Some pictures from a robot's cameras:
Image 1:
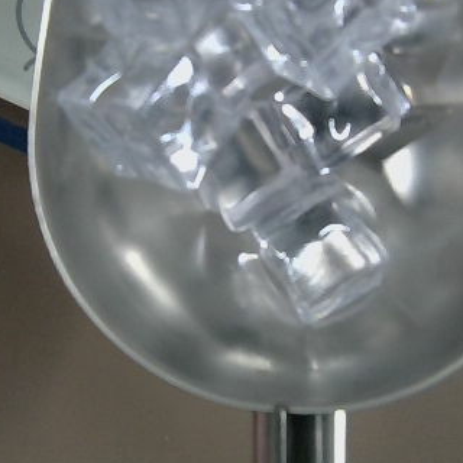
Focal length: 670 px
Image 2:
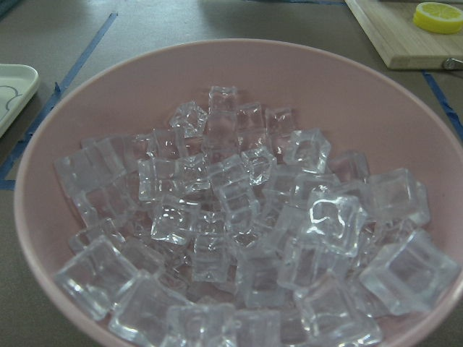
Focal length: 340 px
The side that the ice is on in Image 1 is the right.
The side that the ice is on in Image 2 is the right.
